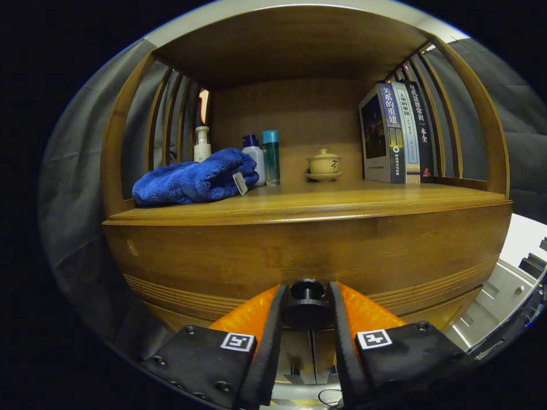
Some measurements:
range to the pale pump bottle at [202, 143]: 433 mm.
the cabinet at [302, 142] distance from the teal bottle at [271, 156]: 125 mm.
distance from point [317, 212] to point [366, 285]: 89 mm.
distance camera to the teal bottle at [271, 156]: 426 mm.
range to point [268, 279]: 149 mm.
